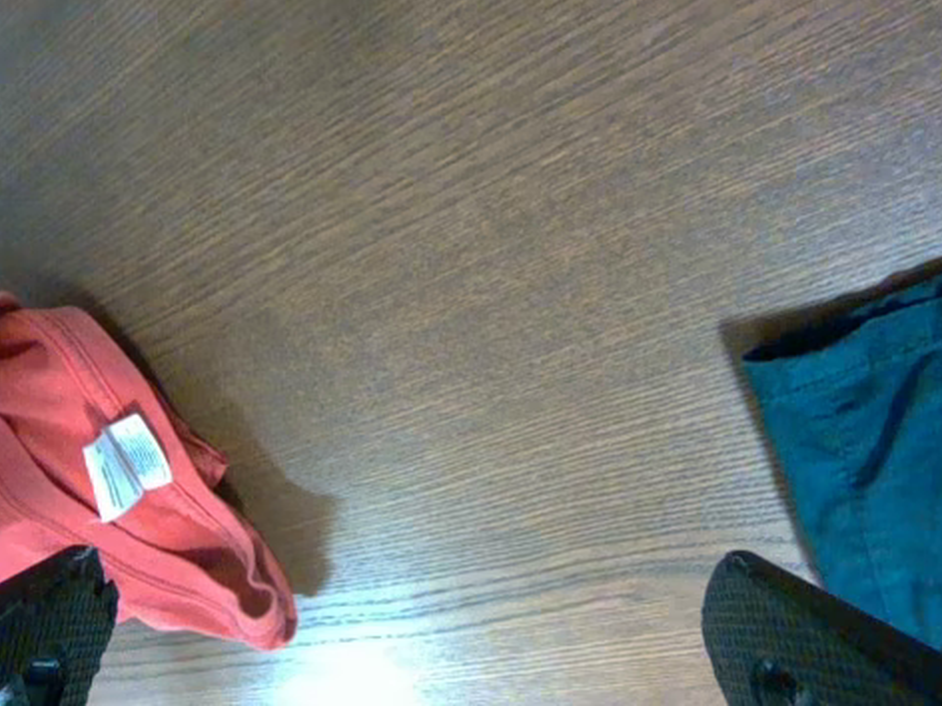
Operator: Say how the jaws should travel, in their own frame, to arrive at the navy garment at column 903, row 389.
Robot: right by 15.1 centimetres, down by 2.2 centimetres, forward by 10.2 centimetres
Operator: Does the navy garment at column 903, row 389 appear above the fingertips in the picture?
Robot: yep
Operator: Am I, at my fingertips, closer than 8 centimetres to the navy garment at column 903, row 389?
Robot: nope
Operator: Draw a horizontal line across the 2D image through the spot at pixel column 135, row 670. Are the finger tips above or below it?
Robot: above
